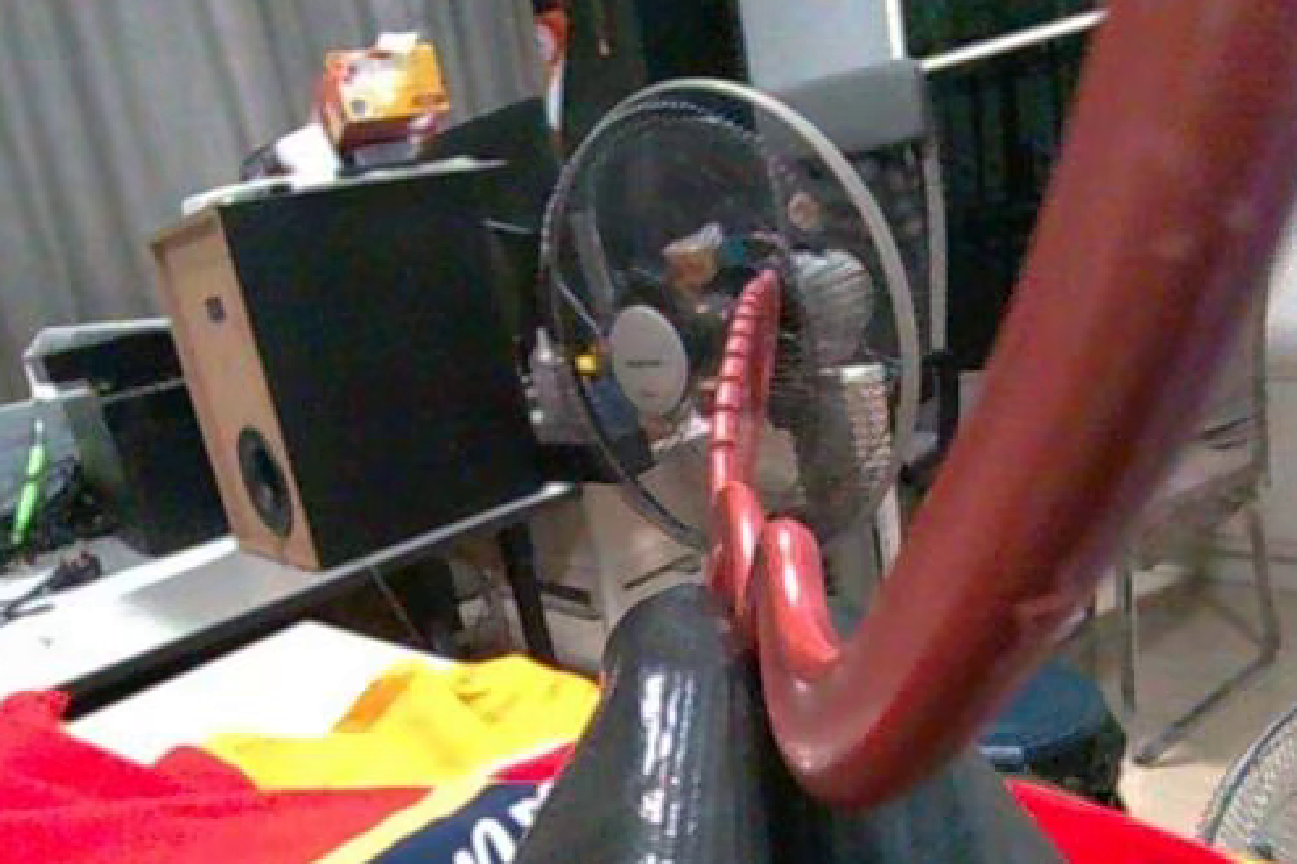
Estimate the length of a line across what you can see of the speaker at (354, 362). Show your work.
Actual size ≈ 34.4 cm
Edge pixels: (321, 188), (390, 544)
Size in pixels = sqrt((390 - 321)^2 + (544 - 188)^2) = 363 px
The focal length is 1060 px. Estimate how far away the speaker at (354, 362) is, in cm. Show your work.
Distance = focal length * actual size / size in pixels = 1060 * 34.4 / 363 = 100.5 cm
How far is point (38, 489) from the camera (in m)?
1.411
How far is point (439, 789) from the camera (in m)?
0.404
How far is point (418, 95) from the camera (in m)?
1.063
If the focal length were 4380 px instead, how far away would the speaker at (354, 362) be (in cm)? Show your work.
Distance = focal length * actual size / size in pixels = 4380 * 34.4 / 363 = 415.1 cm
